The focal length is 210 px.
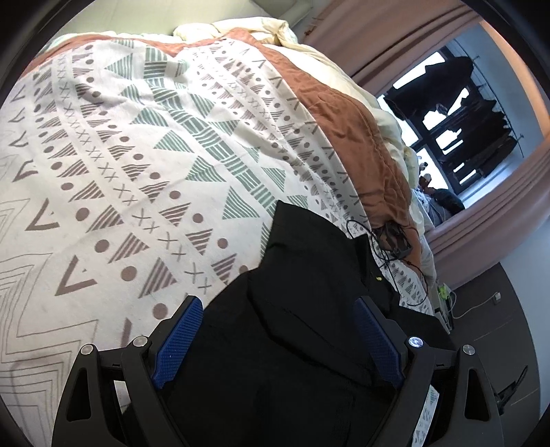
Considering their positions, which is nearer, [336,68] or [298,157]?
[298,157]

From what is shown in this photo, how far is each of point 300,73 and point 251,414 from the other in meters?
0.82

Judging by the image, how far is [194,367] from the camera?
5.99 inches

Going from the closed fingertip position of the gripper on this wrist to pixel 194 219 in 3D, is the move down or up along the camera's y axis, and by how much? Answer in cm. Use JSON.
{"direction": "up", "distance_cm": 5.9}

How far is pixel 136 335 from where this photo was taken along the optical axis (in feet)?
0.46

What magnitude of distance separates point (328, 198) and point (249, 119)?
0.986 ft

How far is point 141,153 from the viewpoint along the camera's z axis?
248 millimetres

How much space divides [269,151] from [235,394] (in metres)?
0.47

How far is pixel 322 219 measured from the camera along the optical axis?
17.78 inches

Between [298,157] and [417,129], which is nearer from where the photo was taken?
[298,157]

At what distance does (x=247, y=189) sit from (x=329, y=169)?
289 mm

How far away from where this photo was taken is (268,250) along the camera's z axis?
12.18 inches

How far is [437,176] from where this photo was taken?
1.89 metres

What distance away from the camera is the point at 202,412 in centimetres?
12.9

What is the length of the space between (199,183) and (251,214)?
98 millimetres

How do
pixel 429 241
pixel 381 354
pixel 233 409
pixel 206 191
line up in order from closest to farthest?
pixel 381 354 → pixel 233 409 → pixel 206 191 → pixel 429 241

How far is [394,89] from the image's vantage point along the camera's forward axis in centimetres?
121.6

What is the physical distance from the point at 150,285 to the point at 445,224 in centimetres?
186.8

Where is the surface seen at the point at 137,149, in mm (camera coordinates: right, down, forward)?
(-208, -134, 245)

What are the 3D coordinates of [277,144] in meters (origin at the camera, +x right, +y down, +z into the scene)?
(0.002, -0.224, 0.467)

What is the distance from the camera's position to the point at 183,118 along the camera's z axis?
34.5 centimetres

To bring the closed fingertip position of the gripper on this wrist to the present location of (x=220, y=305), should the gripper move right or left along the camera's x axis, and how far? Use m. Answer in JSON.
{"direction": "left", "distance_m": 0.058}

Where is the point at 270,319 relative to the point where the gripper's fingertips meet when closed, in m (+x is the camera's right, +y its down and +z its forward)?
(-0.007, 0.060, 0.104)

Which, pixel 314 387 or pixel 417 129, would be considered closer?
pixel 314 387

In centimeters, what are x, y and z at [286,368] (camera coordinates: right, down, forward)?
(1.2, 15.1, 21.2)

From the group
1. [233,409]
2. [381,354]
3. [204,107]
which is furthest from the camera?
[204,107]

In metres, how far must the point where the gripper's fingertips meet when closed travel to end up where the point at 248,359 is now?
0.11
